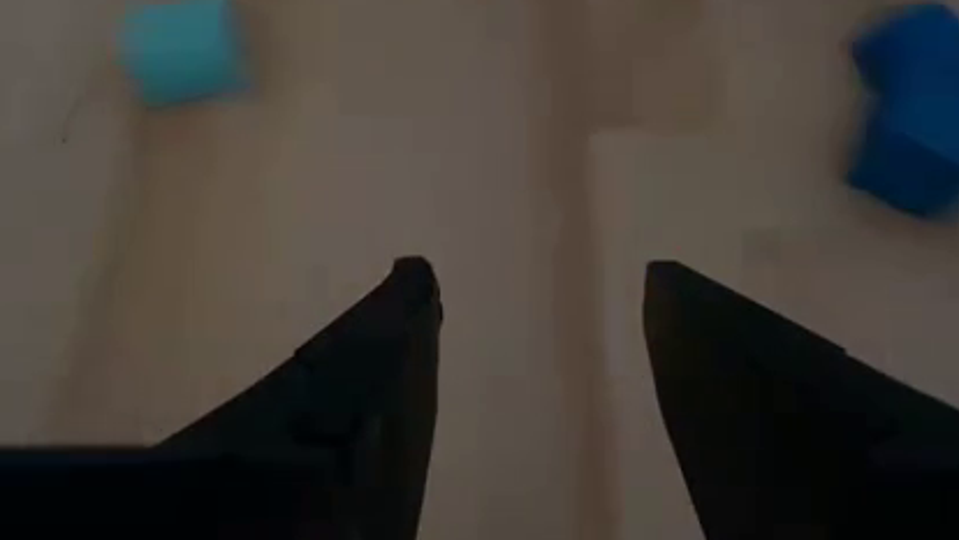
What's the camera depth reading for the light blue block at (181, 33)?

22.2 cm

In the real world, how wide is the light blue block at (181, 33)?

3.4 cm

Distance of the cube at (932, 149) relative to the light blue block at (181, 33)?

21.7 cm

